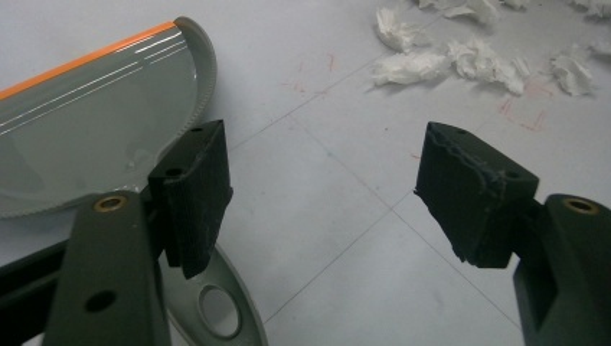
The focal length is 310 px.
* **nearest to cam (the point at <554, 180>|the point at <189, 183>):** The point at <189, 183>.
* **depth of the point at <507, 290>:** 15.2cm.
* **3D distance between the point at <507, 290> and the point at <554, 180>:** 8.0cm.
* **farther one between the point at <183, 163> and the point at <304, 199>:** The point at <304, 199>.
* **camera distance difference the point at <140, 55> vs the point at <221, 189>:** 13.5cm.
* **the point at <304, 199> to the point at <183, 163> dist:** 10.4cm.
